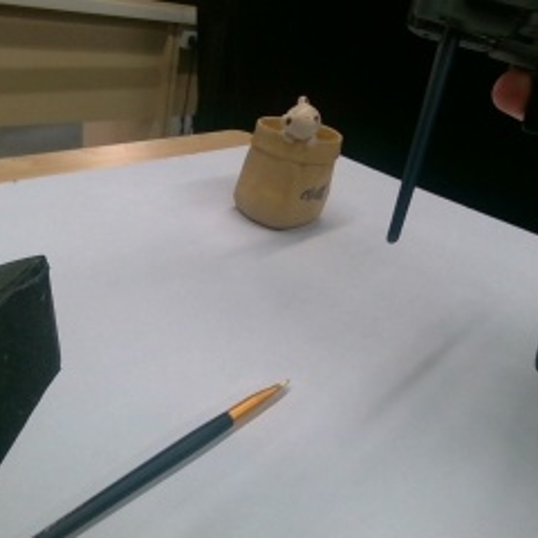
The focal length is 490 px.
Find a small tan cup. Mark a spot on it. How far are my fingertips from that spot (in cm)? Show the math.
Where the fingertips would meet: pixel (287, 301), depth ≈ 11.4 cm
Small tan cup: pixel (281, 193), depth ≈ 39.6 cm
Ahead = object depth - fingertip depth = 39.6 - 11.4 = 28.2 cm
Right of the fingertips ≈ 1.9 cm
Down from the fingertips ≈ -6.8 cm
Straight-line distance = sqrt(ahead^2 + right^2 + down^2) = sqrt(28.2^2 + 1.9^2 + (-6.8)^2) = 29.1 cm
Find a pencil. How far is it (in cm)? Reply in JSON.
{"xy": [84, 516], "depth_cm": 17.2}
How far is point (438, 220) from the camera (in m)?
0.494
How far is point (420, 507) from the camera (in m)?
0.206
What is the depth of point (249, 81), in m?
1.471
